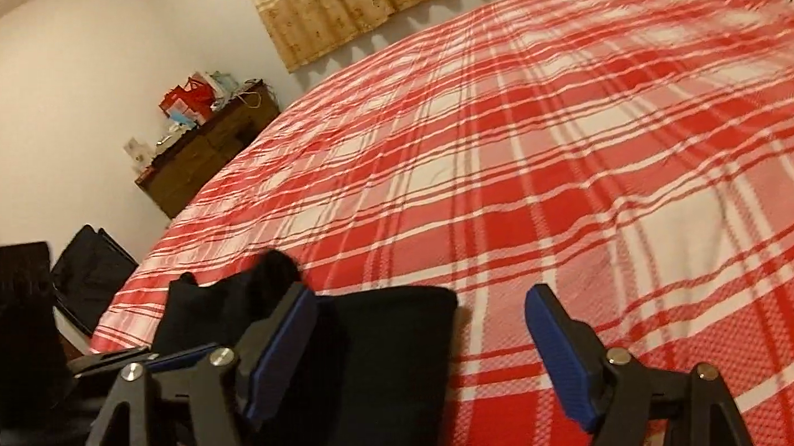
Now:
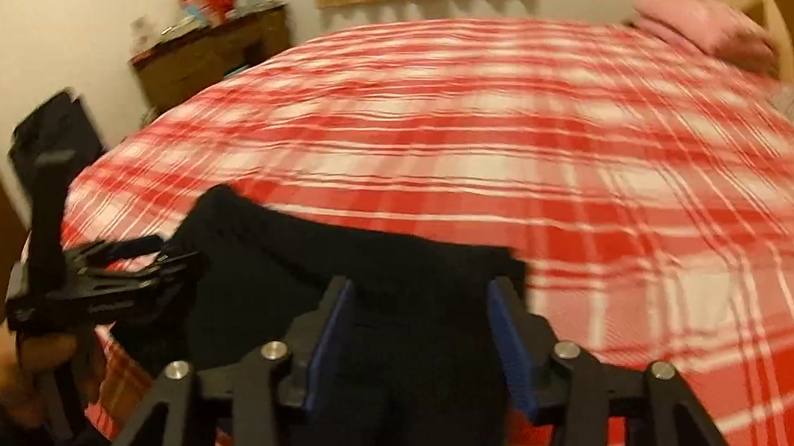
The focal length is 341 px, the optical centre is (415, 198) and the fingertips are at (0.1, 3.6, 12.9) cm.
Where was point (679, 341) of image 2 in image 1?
[651, 304]
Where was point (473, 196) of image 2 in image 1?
[418, 208]
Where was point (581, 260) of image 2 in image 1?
[526, 240]
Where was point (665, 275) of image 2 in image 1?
[626, 225]
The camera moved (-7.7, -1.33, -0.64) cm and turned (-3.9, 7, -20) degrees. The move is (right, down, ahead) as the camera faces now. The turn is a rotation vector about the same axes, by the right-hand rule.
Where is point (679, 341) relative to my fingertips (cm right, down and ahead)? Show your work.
In image 1: (651, 304)
Lens distortion: too large to triangulate
Estimated depth ≈ 13.3 cm
Right of the camera ≈ 14.6 cm
Down from the camera ≈ 7.9 cm
Offset = (right, down, depth) − fingertips = (14.6, 7.9, 13.3) − (0.1, 3.6, 12.9) = (14.5, 4.3, 0.4) cm
Between the fingers? no
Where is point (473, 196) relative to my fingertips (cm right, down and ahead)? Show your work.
In image 1: (418, 208)
Lens distortion: small
Corrected for the turn = (418, 208) rotated by (3.9, -7, 20) degrees = (377, 178)
Shift in x = 377 − 473 = -96 px
Pixels from centre = 377 − 415 = -38 px
Depth = (focal length × move right − pixels from centre × move ahead) / shift = (341 × (-7.7) − (-38) × (-0.64)) / (-96) = (-2625.7 − 24.32) / (-96) = -2650.02 / (-96) = 27.6 cm
Right of the camera = (x − centre x) × depth / focal length = (473 − 415) × 27.6 / 341 = 4.7 cm
Down from the camera = (y − centre y) × depth / focal length = (196 − 198) × 27.6 / 341 = -0.2 cm
Offset = (right, down, depth) − fingertips = (4.7, -0.2, 27.6) − (0.1, 3.6, 12.9) = (4.6, -3.8, 14.7) cm
Between the fingers? no
